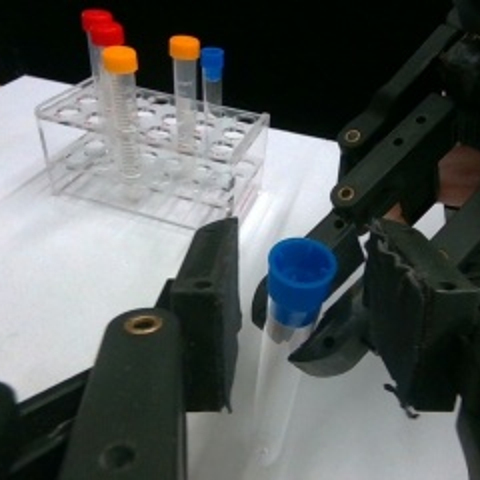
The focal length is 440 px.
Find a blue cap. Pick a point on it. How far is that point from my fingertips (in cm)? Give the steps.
Where the fingertips would meet: pixel (301, 269), depth ≈ 11.4 cm
Blue cap: pixel (303, 263), depth ≈ 10.9 cm
Forward = object depth - fingertip depth = 10.9 - 11.4 = -0.5 cm
Right of the fingertips ≈ 0.0 cm
Down from the fingertips ≈ -0.2 cm
Total distance = sqrt(forward^2 + right^2 + down^2) = sqrt((-0.5)^2 + 0.0^2 + (-0.2)^2) = 0.5 cm
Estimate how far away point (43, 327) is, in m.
0.253
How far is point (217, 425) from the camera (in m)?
0.218
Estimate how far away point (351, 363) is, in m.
0.125
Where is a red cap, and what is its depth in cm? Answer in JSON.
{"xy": [107, 33], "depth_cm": 29.1}
